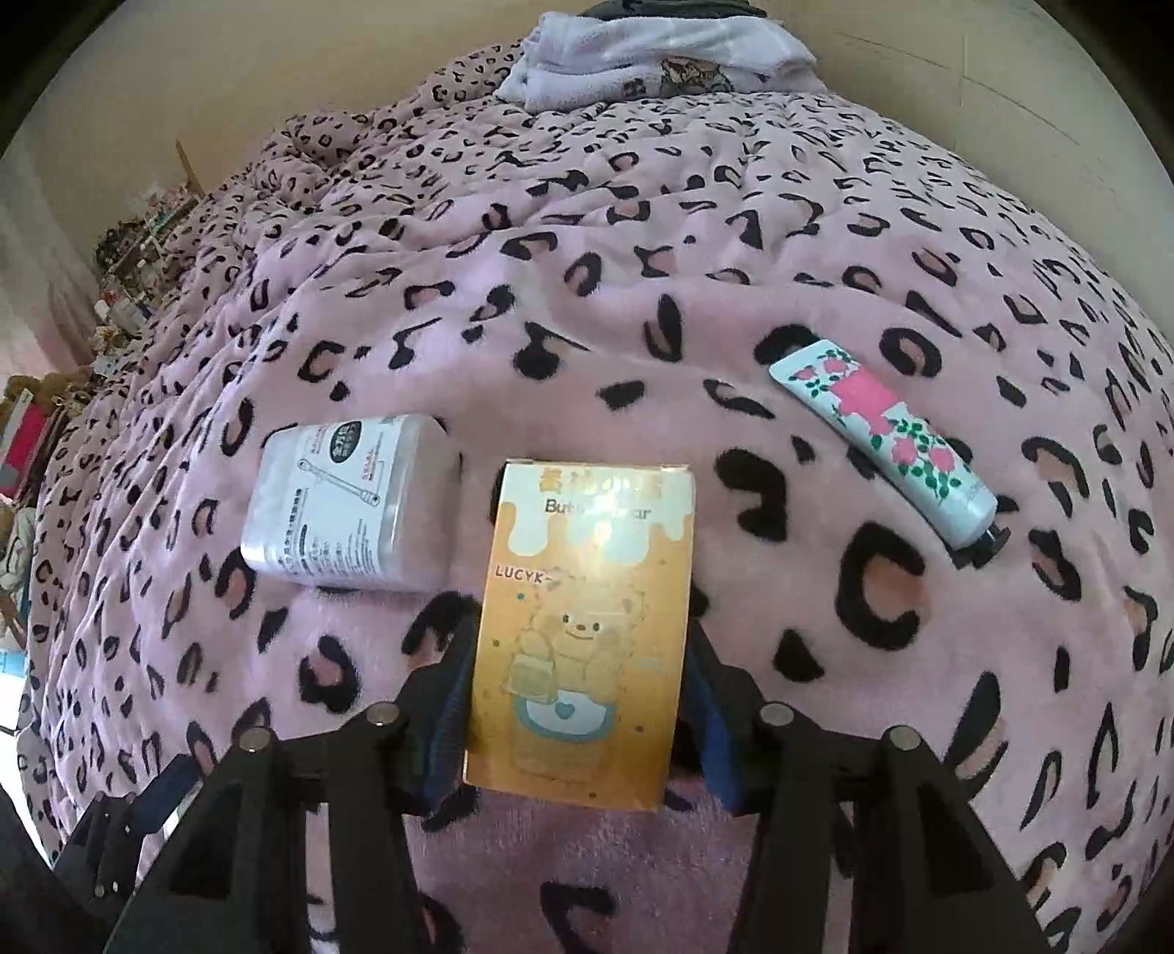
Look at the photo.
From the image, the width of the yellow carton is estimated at 4.5 cm.
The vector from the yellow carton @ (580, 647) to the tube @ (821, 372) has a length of 13.8 cm.
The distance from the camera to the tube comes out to 15.2 cm.
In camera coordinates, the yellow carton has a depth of 9.5 cm.
